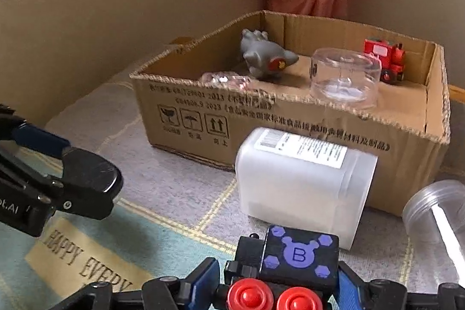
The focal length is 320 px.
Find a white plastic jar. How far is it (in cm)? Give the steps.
Pixel: (304, 182)
Edge pixels: (235, 166), (365, 203)
Apparent size = sqrt((365 - 235)**2 + (203 - 166)**2) = 135 px
Real size ~ 8.2 cm
Distance from the camera = focal length * real size / apparent size = 320 * 8.2 / 135 = 19.4 cm
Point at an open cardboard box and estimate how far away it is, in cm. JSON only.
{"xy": [287, 122], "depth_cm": 21.0}
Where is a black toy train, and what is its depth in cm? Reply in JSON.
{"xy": [287, 275], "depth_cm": 12.1}
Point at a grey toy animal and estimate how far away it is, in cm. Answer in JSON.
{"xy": [262, 54], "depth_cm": 31.7}
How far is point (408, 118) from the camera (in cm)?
29.8
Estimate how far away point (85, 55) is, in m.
0.406
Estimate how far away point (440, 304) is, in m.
0.078
